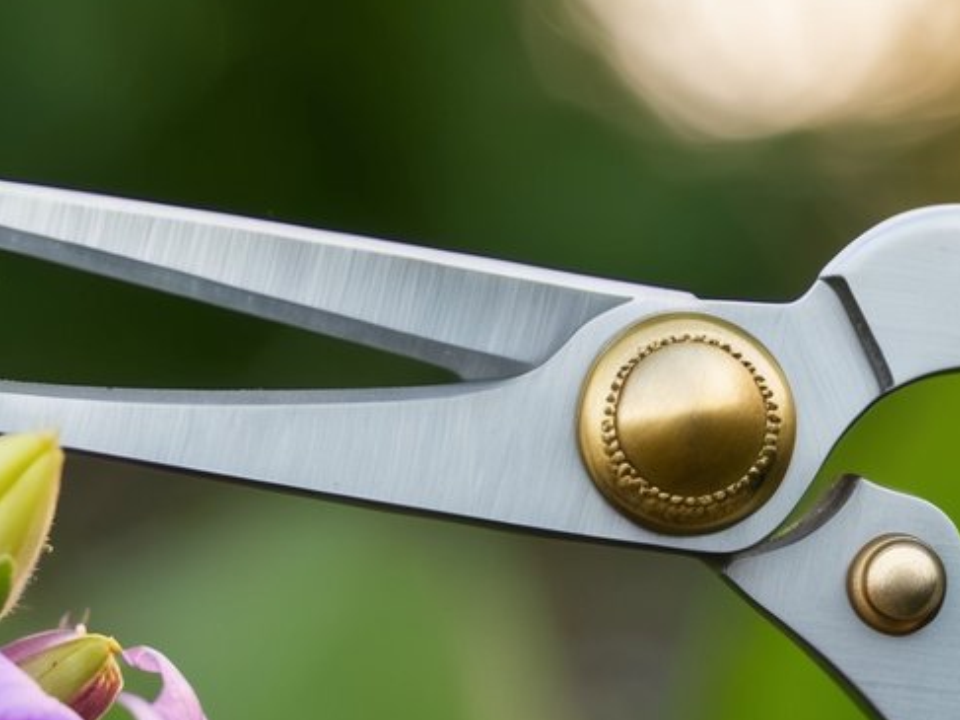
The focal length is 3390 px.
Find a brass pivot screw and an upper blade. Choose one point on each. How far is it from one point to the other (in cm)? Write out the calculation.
Brass pivot screw: pixel (685, 425), depth ≈ 25.0 cm
Upper blade: pixel (209, 257), depth ≈ 24.2 cm
Difference in the image plane ≈ 3.6 cm
Depth difference = 25.0 - 24.2 = 0.8 cm
Straight-line distance = √(difference in the image plane² + depth difference²) = √(3.6² + 0.8²) = 3.7 cm
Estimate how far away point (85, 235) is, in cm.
23.9
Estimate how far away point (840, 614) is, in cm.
25.5
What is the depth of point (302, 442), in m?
0.246
